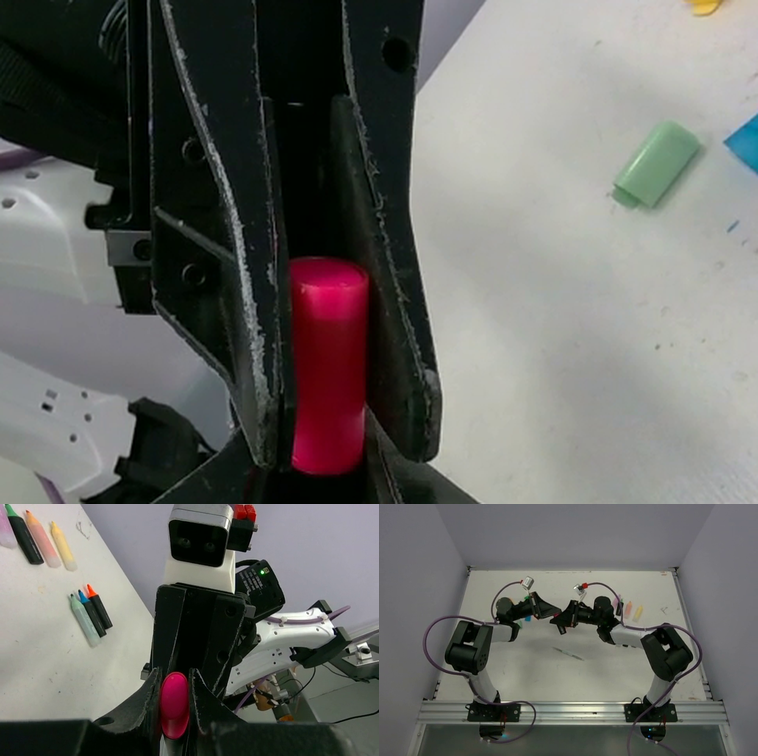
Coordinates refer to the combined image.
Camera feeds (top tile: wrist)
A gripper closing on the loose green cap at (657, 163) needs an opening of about 0.9 inches.
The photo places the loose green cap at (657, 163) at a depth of 12.1 inches.
